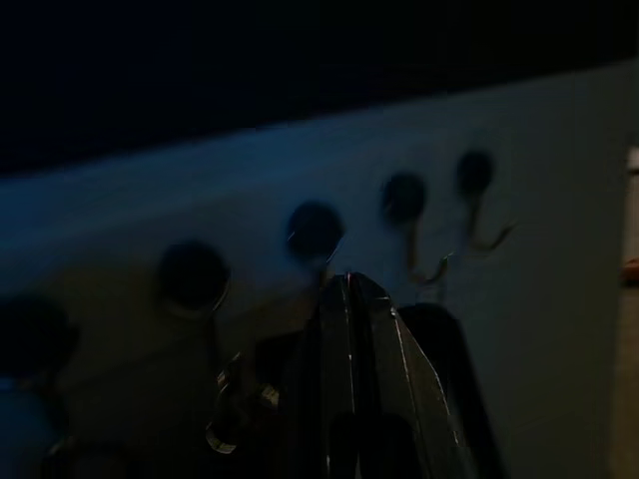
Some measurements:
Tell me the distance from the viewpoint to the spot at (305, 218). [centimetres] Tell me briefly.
The spot at (305, 218) is at a depth of 12.8 cm.
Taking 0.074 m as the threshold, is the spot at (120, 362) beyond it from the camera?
yes
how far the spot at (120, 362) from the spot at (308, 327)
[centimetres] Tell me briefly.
Taking depth into account, the spot at (120, 362) and the spot at (308, 327) are 5.4 cm apart.
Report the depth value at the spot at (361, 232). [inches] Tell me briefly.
The distance between the lens and the spot at (361, 232) is 5.6 in.
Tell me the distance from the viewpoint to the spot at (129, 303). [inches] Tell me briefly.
From where the picture was taken, the spot at (129, 303) is about 4.1 in away.
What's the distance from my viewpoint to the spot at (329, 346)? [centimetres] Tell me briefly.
Looking through the camera, the spot at (329, 346) is about 8.1 cm away.
